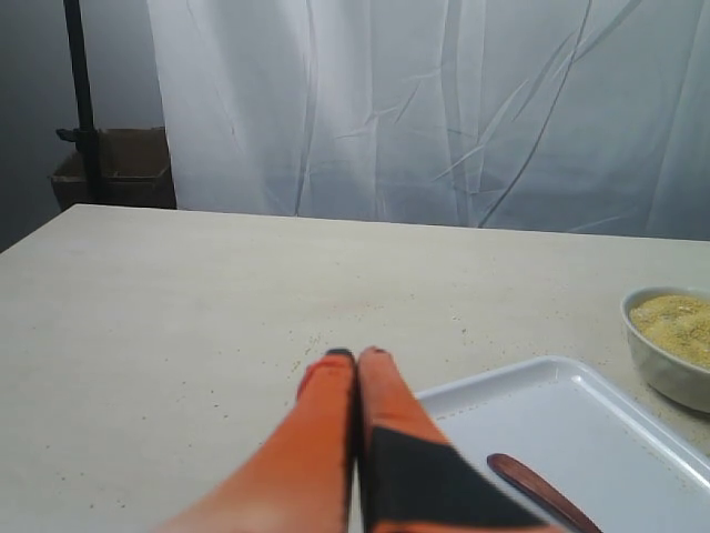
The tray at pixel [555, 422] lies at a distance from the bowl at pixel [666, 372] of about 9.2 centimeters.
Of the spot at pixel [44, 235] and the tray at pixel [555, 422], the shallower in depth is the tray at pixel [555, 422].
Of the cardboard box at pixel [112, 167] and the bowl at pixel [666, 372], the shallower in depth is the bowl.
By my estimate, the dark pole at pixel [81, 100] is 85.4 centimeters from the camera.
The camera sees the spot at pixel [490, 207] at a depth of 84.9 centimeters.
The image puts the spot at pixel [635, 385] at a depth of 44.5 centimeters.
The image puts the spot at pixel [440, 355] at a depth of 47.7 centimeters.
